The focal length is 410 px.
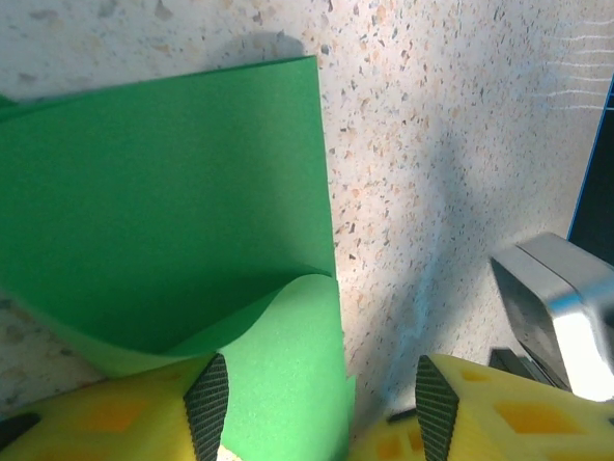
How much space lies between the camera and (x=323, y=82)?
0.331 ft

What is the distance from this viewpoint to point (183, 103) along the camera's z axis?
0.07m

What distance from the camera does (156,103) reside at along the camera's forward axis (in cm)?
6.9

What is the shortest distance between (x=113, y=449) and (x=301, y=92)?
0.252ft

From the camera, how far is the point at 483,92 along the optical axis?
180mm

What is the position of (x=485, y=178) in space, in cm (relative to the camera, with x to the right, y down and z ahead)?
(9.5, -2.8, 21.1)

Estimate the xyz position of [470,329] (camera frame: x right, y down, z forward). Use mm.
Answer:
(108, 65, 263)

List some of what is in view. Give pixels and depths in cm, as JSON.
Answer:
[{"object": "sheet", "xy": [160, 205], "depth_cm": 7.4}]

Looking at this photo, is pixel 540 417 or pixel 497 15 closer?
pixel 540 417

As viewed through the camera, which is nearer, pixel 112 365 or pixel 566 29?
pixel 112 365

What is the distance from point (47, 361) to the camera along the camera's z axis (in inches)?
2.70

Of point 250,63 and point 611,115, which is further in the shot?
point 611,115

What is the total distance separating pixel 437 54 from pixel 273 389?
0.12 meters

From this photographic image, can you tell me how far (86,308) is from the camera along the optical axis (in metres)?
0.07

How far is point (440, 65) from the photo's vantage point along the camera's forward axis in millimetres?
143

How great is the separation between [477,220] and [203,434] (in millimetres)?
184

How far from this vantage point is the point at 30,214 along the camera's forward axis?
59 millimetres

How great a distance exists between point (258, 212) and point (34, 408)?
54mm
